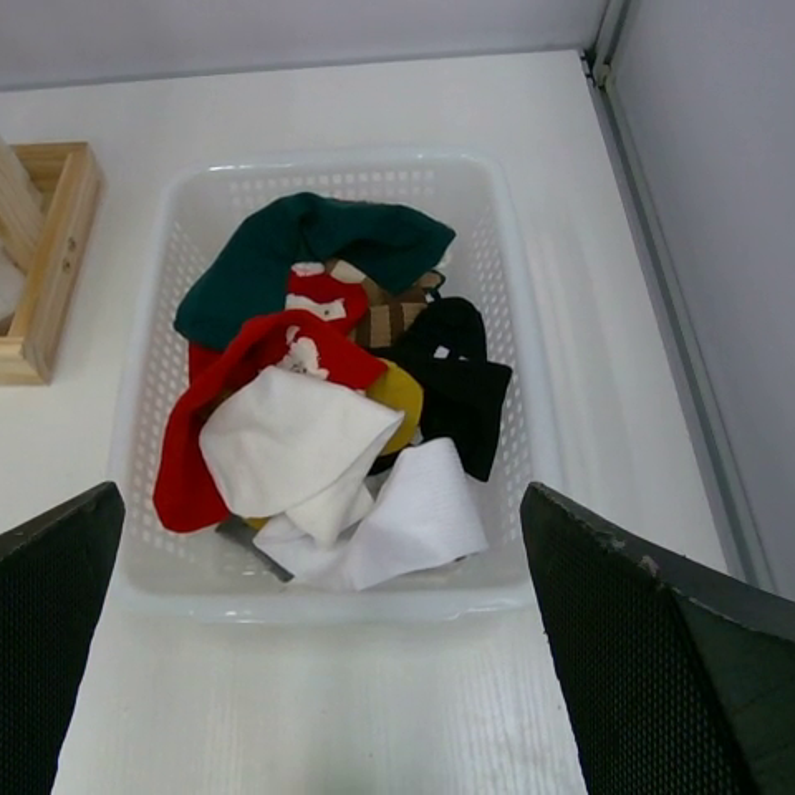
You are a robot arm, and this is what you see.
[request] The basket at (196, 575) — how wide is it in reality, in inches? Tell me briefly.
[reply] It's about 10.6 inches across.
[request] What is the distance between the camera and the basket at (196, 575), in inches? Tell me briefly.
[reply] Around 17.3 inches.
